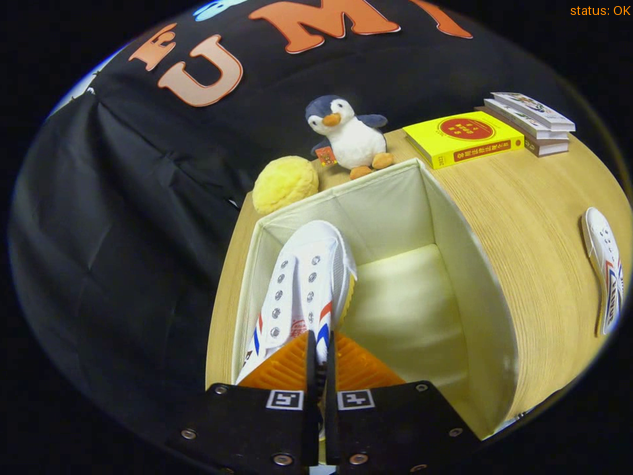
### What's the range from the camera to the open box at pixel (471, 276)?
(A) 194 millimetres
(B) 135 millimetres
(B) 135 millimetres

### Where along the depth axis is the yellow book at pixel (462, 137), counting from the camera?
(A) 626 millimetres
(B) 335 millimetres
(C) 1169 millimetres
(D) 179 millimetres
(B) 335 millimetres

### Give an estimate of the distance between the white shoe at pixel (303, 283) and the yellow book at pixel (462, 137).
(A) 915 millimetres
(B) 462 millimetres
(B) 462 millimetres

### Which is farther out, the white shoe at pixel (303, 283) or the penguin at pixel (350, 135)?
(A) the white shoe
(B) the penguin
(B) the penguin

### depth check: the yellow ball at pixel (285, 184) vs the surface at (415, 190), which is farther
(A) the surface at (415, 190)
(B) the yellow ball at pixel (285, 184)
(B) the yellow ball at pixel (285, 184)

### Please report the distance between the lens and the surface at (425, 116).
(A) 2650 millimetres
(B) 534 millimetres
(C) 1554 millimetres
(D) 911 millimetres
(B) 534 millimetres

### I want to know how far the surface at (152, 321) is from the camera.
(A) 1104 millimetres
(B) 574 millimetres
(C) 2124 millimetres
(B) 574 millimetres

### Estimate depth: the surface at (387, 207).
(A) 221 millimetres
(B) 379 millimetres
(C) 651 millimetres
(A) 221 millimetres

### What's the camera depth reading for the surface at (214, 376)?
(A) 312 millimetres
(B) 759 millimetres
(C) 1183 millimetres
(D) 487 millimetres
(A) 312 millimetres

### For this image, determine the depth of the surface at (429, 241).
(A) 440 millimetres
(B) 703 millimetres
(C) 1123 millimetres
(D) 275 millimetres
(D) 275 millimetres

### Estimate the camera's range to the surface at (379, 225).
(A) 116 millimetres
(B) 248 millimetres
(B) 248 millimetres

